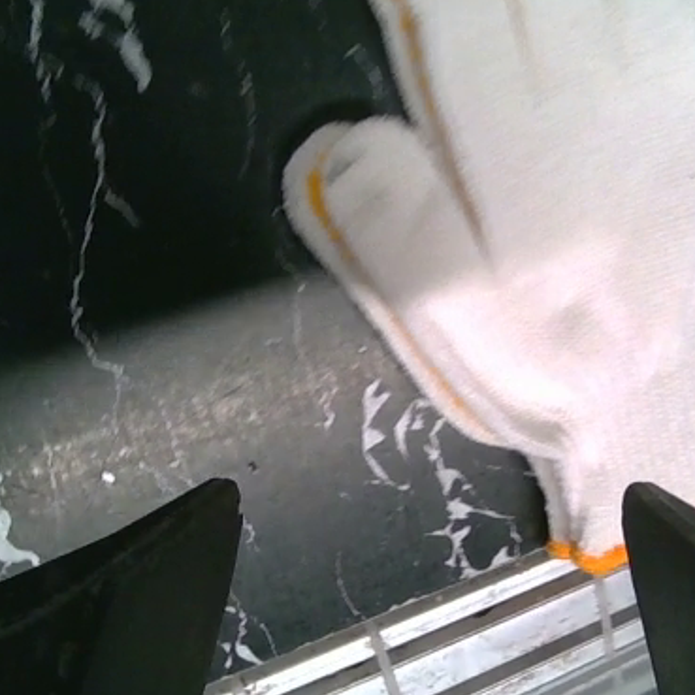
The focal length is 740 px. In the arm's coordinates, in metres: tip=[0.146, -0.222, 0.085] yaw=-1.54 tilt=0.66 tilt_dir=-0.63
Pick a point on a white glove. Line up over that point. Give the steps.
White glove: pixel (547, 245)
Where the gripper would land: (319, 380)
Offset right in the image: about 0.064 m
Offset up in the image: about 0.038 m
Image right, in the arm's axes = (cos(yaw), sin(yaw)) = (cos(-1.54), sin(-1.54)) = (0.031, -1.000)
Image up, in the arm's axes = (-sin(yaw), cos(yaw)) = (1.000, 0.031)
Move = offset right * image right + offset up * image up = 0.064 * (0.031, -1.000) + 0.038 * (1.000, 0.031) = (0.040, -0.063) m
New position = tip + move = (0.146, -0.222) + (0.040, -0.063) = (0.186, -0.285) m
Distance to move = sqrt(0.040^2 + (-0.063)^2) = 0.075 m
Lined up to begin with (within 0.02 m)? 0.075 >= 0.02, so no
